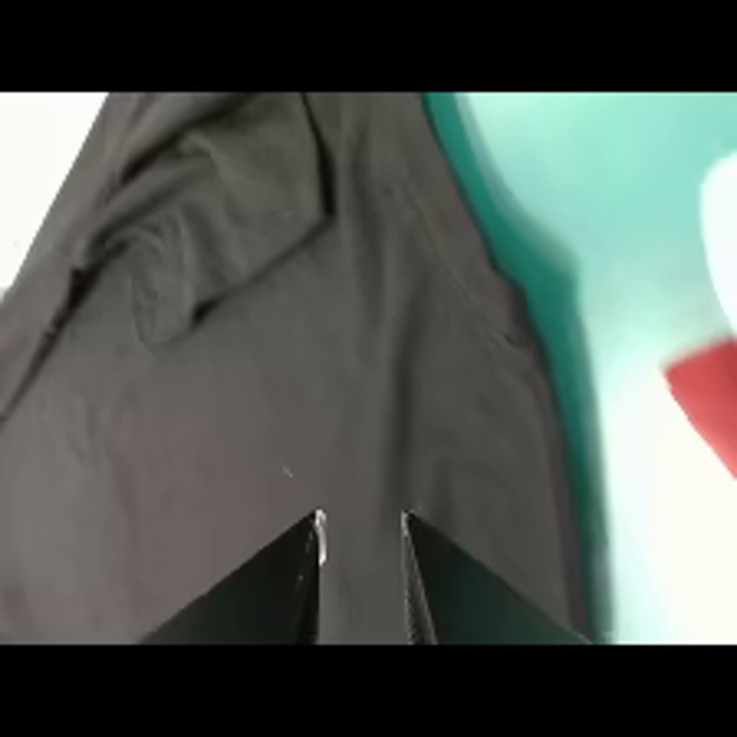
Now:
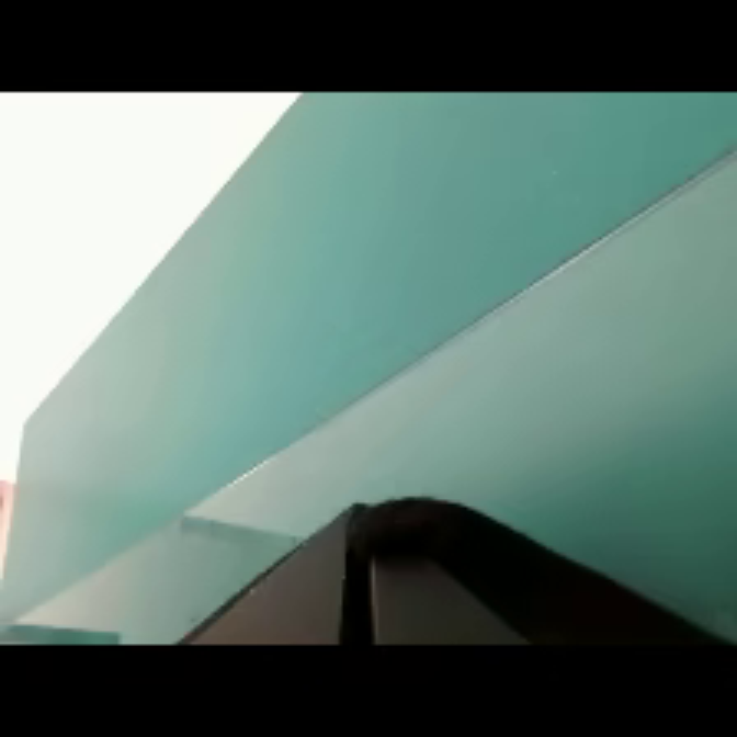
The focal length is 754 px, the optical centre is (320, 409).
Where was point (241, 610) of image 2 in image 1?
on the gripper
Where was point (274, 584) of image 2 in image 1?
on the gripper
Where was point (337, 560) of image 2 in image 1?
on the gripper
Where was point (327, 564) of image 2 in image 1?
on the gripper
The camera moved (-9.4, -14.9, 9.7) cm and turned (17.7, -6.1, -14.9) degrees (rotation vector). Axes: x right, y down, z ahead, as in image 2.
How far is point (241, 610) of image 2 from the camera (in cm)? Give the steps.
Same point in image 1: it moves with the camera, so can't triangulate
Depth by eye ≈ 13.9 cm
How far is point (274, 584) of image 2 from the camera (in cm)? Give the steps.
Same point in image 1: it moves with the camera, so can't triangulate
Depth by eye ≈ 15.1 cm
